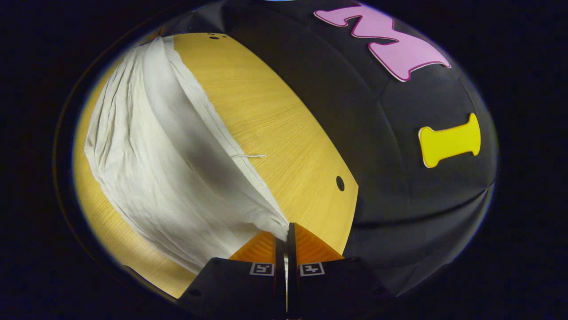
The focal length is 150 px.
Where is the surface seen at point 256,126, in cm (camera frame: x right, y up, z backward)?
(-5.8, 8.5, -27.6)

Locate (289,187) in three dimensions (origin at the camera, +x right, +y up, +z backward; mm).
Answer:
(8, -52, -270)

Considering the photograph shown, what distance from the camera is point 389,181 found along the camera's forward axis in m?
0.468

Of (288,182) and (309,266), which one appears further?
(288,182)

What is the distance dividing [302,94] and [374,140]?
1.034 ft

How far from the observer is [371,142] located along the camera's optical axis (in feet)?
1.396

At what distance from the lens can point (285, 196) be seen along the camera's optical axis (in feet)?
0.831

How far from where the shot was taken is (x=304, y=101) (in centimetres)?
47.7

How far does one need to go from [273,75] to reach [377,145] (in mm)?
471

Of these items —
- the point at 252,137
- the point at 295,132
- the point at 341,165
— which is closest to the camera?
the point at 252,137

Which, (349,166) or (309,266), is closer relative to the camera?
(309,266)

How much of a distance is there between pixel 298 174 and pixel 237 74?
0.346 meters

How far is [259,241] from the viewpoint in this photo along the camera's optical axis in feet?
0.328

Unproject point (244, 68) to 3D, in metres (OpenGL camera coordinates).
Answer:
(-0.128, 0.342, -0.341)

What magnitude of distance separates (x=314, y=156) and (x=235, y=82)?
1.006ft

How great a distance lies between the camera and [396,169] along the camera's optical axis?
1.371 feet

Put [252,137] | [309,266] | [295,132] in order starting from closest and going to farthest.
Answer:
[309,266] → [252,137] → [295,132]

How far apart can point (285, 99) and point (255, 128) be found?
0.220 metres

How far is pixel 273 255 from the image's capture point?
3.14 inches

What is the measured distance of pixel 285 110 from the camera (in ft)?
1.264

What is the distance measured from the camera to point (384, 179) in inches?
18.79

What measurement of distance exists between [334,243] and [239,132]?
374 mm
